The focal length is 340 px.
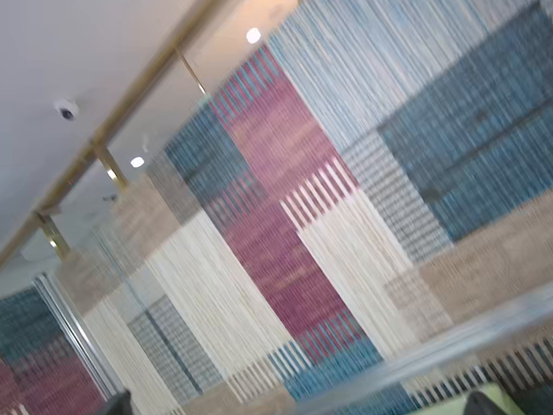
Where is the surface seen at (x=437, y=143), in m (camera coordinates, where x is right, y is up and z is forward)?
(0.242, 0.090, 0.494)

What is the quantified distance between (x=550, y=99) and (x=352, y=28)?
0.932 feet

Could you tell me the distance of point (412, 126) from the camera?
0.499 metres

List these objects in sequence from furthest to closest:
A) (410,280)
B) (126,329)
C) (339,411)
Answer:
(126,329) > (339,411) > (410,280)

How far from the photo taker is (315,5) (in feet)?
1.637

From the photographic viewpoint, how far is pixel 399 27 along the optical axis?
0.470 metres

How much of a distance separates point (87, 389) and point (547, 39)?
1.089 metres

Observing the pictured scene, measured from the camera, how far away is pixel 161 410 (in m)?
0.874

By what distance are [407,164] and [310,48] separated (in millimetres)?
224

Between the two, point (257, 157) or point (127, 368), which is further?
point (127, 368)

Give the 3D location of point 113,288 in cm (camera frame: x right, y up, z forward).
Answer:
(-37.5, -17.7, 81.7)

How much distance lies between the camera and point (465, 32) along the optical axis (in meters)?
0.447

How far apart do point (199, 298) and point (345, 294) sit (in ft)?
1.026

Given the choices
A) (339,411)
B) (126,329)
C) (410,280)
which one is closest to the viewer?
(410,280)

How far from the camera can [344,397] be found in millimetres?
666

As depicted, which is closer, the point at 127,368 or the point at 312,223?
the point at 312,223

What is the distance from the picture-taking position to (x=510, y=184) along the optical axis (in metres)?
0.476

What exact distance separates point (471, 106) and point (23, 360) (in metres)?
0.991

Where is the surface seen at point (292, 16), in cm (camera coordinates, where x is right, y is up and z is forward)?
(2.7, 27.3, 51.6)

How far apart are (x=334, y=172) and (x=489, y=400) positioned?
19.44 inches

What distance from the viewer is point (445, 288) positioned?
55.0cm

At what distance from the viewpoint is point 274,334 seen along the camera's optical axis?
2.281 ft

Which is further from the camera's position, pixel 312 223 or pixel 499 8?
pixel 312 223
